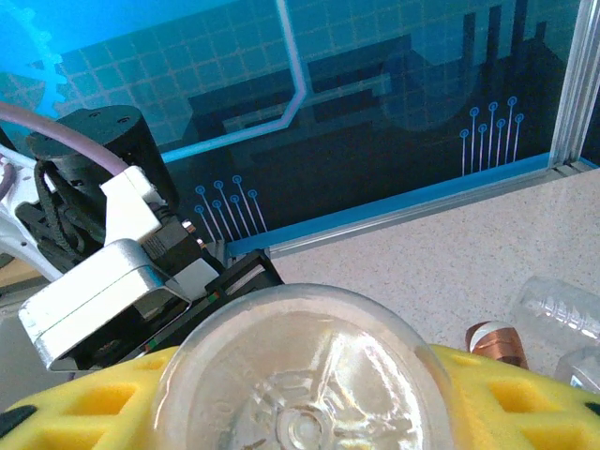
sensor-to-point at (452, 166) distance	75.0 cm
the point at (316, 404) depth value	6.9 cm
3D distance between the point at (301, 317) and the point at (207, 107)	60.1 cm
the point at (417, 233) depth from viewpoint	65.3 cm
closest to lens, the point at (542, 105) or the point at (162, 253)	The point at (162, 253)
